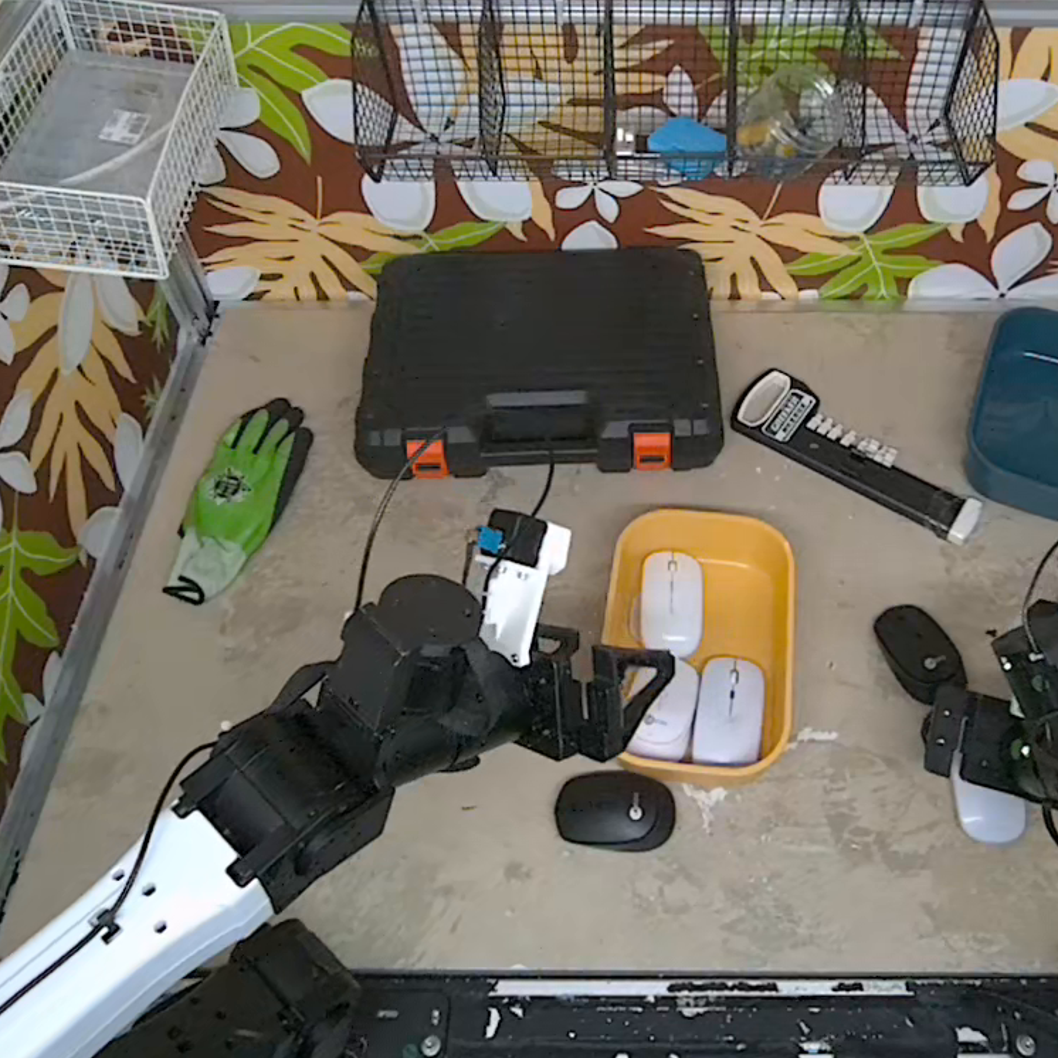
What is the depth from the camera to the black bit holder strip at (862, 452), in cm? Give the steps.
Physical span ≈ 27.2 cm
Opposite edges: (743, 393), (980, 512)
Apparent span = √((980 − 743)² + (512 − 393)²) = 265 px
Focal length ≈ 1040 px
Depth = focal length × physical span ÷ apparent span = 1040 × 27.2 ÷ 265 = 106.7 cm
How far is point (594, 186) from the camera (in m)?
1.139
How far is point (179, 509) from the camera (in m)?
1.050
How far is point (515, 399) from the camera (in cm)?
104.7
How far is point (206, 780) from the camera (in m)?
0.520
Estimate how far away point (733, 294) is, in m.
1.266
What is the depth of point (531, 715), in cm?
63.5
